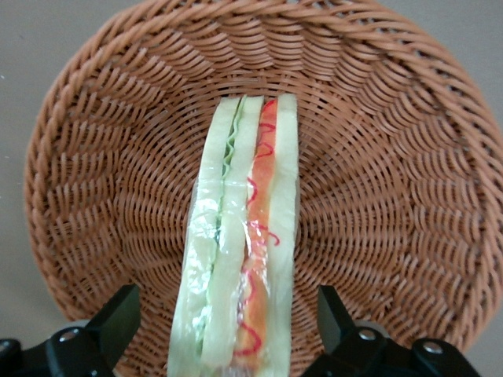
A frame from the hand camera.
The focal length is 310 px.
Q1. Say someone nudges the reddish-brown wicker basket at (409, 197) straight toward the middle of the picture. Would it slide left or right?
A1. left

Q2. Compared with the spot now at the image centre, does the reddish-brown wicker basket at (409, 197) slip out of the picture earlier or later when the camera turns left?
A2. earlier

